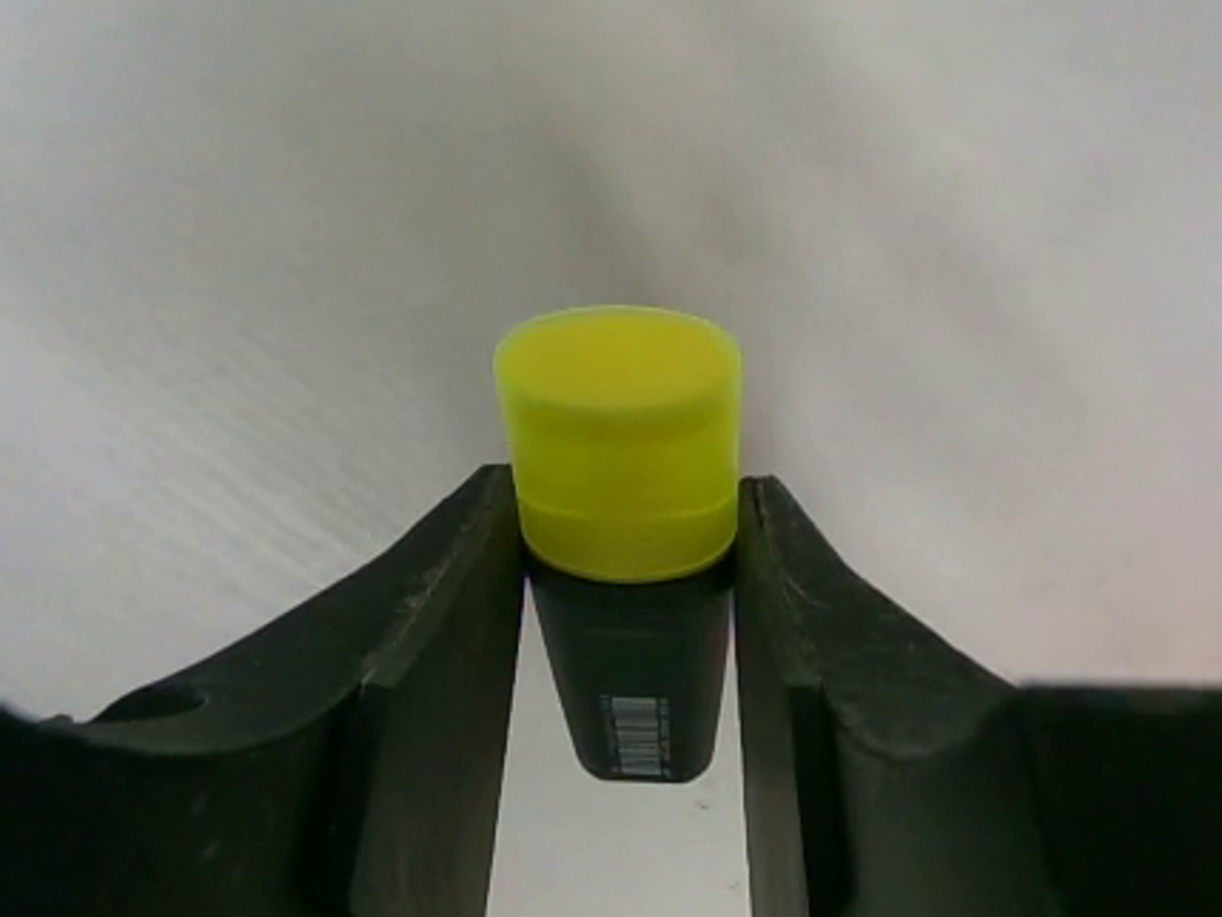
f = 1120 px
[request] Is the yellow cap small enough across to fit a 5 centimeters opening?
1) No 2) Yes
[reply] 2) Yes
